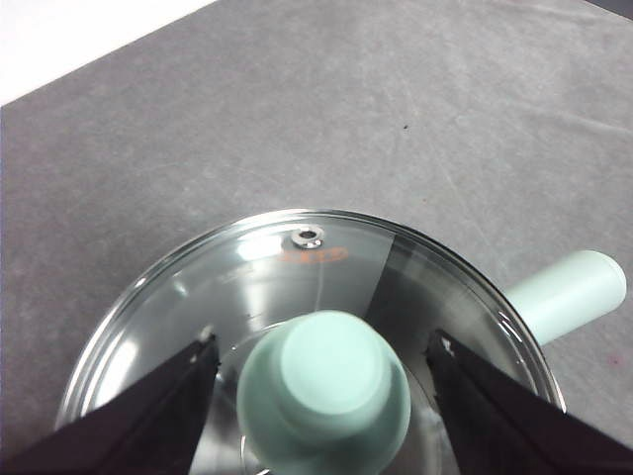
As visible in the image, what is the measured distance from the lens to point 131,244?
1.117ft

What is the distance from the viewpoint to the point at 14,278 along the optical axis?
0.319 m

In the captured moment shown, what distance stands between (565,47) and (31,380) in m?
0.621

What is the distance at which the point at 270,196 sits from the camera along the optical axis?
0.376 m

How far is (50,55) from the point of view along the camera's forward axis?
1.392 feet

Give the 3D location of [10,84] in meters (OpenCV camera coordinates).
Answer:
(-0.286, -0.140, 0.409)

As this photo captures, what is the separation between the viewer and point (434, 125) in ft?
1.447

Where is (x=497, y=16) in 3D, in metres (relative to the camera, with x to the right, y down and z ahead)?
(0.216, -0.277, 0.564)

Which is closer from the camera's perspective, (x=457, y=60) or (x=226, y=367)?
(x=226, y=367)

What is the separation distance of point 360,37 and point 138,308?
0.452 m

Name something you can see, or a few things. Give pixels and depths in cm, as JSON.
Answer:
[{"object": "mint knob", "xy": [324, 388], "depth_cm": 10.8}]

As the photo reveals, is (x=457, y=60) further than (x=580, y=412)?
Yes

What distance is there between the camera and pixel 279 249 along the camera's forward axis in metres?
0.184

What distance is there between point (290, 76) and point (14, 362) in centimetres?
34.5

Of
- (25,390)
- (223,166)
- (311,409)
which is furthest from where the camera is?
(223,166)

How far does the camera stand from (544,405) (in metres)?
0.082

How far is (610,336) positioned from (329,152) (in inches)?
10.45

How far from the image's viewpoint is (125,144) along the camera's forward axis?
39.7cm
